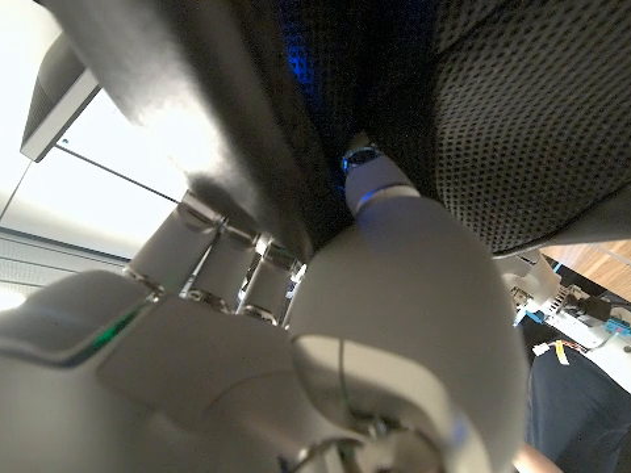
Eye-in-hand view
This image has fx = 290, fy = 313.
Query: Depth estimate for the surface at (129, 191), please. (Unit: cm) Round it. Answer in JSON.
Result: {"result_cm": 211}
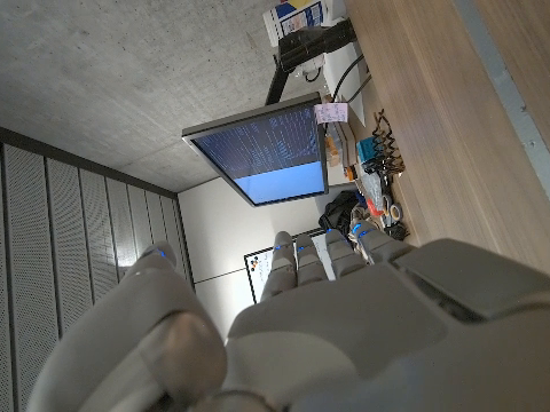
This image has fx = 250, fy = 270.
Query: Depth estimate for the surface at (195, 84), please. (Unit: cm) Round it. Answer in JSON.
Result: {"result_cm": 135}
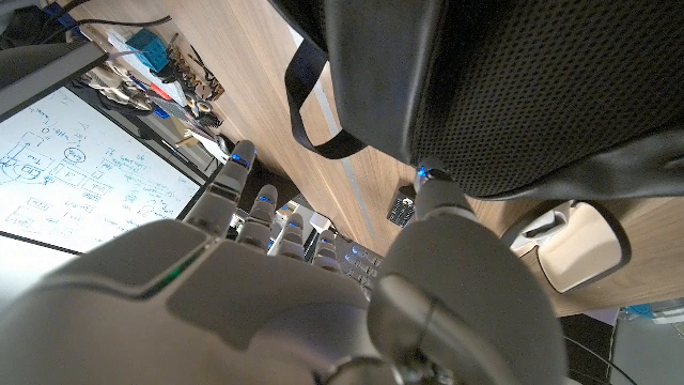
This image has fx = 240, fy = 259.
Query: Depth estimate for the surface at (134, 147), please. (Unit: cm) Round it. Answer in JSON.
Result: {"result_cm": 164}
